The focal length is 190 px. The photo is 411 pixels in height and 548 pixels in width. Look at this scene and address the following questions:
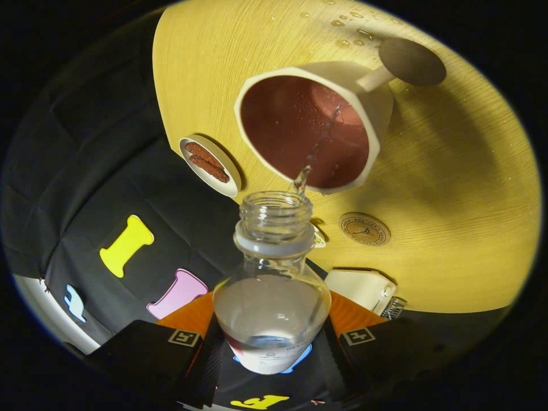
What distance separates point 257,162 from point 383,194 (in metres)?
0.221

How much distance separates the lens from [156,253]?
0.586m

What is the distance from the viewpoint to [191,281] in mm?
582

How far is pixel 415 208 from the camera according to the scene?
0.591 feet

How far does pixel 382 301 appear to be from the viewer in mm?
321

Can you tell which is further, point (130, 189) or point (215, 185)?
point (130, 189)

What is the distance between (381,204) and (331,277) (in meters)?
0.353

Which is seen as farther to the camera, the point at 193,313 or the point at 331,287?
the point at 331,287

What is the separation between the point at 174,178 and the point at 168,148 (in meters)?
0.193

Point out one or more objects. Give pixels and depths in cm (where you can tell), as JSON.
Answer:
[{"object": "coaster", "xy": [364, 229], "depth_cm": 28.3}, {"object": "desk", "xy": [462, 188]}, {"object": "cup", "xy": [314, 123], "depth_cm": 13.4}, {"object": "small dish", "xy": [209, 165], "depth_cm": 42.1}]

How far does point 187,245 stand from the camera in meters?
0.620

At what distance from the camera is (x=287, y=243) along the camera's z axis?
0.264 feet

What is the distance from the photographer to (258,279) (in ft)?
0.289

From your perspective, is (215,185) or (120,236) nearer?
(215,185)

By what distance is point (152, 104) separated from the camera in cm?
57.5

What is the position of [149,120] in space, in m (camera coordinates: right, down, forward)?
(-0.566, -0.456, 0.624)

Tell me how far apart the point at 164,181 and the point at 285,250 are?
762 mm

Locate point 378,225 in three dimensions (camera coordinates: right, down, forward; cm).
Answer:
(15.9, 3.3, 25.2)
